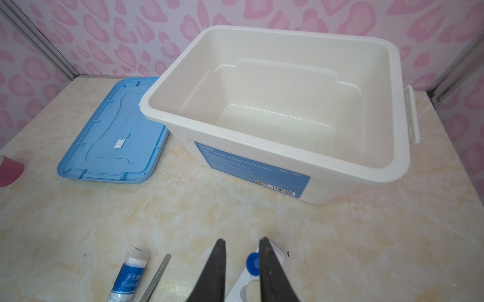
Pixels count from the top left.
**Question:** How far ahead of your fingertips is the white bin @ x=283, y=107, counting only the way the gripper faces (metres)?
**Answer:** 0.343 metres.

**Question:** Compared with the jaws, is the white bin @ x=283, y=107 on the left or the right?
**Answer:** Right.

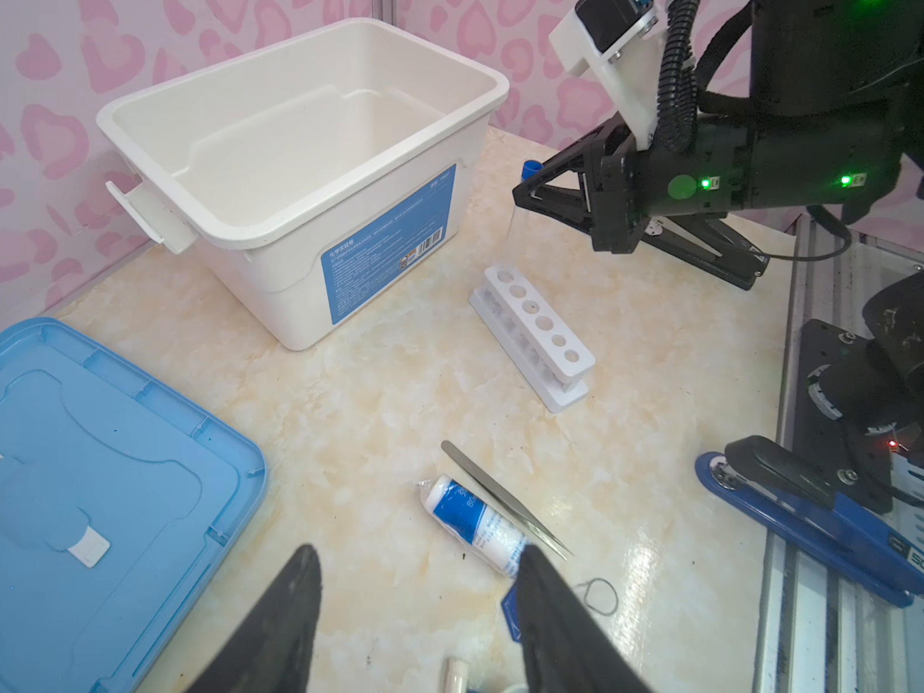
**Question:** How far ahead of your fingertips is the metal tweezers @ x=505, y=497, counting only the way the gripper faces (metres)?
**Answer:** 0.178 metres.

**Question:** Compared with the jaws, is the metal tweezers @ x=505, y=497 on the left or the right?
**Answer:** Right.

